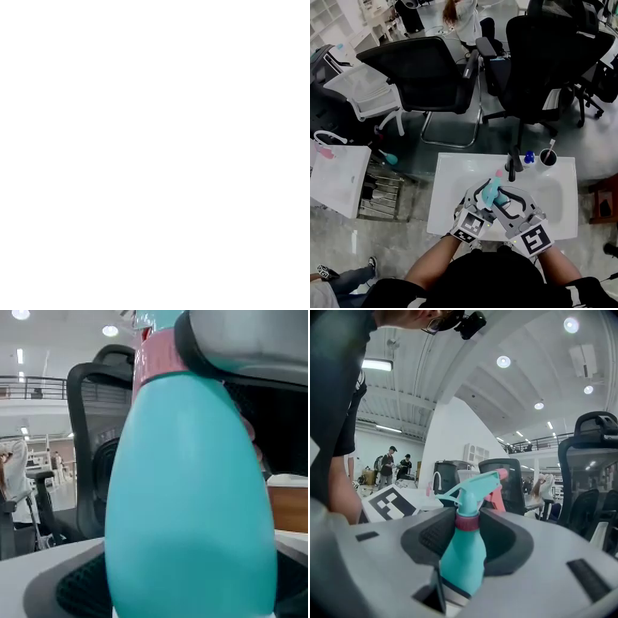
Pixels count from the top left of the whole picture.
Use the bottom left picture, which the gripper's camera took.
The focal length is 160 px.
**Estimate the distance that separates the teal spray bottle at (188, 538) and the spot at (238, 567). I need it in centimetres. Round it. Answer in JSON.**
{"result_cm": 3}

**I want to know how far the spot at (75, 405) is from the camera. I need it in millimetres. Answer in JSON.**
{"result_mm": 460}

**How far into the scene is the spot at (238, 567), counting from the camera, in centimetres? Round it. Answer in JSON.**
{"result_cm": 6}

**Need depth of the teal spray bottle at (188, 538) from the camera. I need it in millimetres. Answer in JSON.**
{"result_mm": 59}

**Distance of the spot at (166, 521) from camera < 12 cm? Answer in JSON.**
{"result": true}

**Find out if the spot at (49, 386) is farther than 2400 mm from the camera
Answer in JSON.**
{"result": true}

